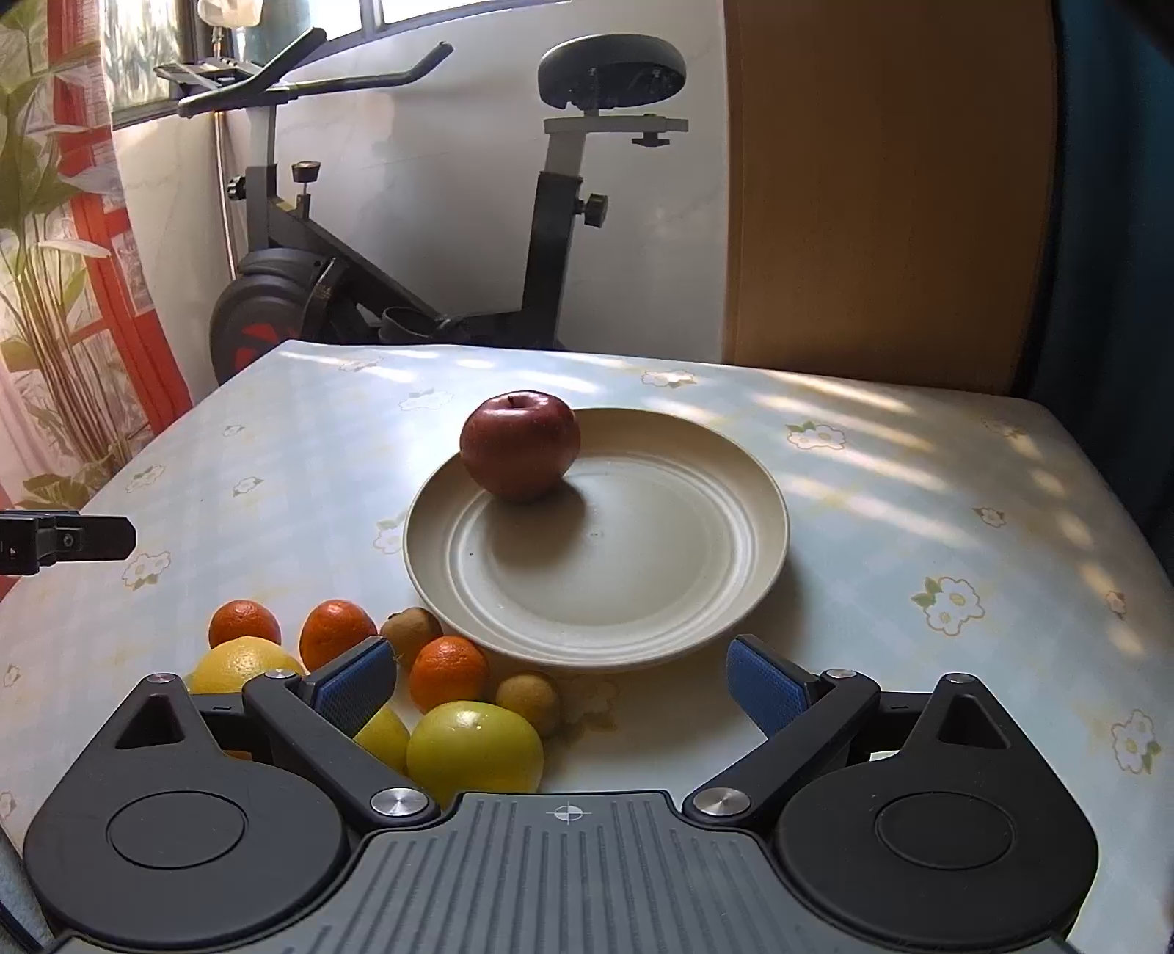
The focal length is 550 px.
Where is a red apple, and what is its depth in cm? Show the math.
Location: (519, 442)
Endpoints: (486, 490), (550, 395)
Size in pixels = sqrt((550 - 486)^2 + (490 - 395)^2) = 115 px
Real size: about 6.4 cm
Depth = focal length * real size / size in pixels = 550 * 6.4 / 115 = 30.6 cm
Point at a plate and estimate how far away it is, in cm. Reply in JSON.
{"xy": [662, 534], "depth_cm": 29.4}
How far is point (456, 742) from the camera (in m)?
0.17
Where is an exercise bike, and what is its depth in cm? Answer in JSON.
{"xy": [299, 282], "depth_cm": 88.7}
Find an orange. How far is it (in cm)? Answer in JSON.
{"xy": [450, 671], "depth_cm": 20.5}
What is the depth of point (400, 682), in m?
0.24
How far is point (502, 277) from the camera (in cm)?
111.3
